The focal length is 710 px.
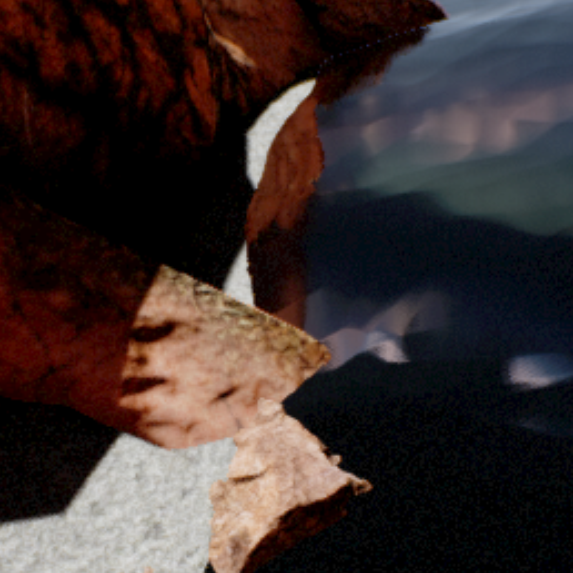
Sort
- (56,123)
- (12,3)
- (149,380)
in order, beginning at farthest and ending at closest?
(56,123) → (12,3) → (149,380)

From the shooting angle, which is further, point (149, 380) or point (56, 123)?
point (56, 123)

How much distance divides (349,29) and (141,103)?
43.4ft

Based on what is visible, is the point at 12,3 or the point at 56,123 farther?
the point at 56,123

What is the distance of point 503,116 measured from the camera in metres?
20.6

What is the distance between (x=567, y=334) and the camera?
470 inches

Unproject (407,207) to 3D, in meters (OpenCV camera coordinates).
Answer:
(2.56, -1.63, 16.81)

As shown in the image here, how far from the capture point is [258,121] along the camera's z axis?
23.6 m

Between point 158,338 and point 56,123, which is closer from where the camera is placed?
point 158,338

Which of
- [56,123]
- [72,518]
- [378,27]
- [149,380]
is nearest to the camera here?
[72,518]

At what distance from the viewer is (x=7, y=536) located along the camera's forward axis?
838 cm

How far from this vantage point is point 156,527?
29.7 feet

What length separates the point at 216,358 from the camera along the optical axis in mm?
11556

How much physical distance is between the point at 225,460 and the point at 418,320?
4.51 m

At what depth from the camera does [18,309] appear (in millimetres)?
11124

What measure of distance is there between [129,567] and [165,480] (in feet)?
5.03

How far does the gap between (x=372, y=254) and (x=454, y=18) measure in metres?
18.7

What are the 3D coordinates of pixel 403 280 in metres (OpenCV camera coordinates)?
(2.11, -0.01, 14.11)

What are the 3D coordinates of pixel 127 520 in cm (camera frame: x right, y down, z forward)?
(-215, 316, 902)

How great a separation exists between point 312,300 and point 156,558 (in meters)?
6.55

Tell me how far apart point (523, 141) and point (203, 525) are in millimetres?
13548

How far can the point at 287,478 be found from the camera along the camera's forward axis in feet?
30.6

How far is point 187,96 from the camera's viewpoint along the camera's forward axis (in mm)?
19863
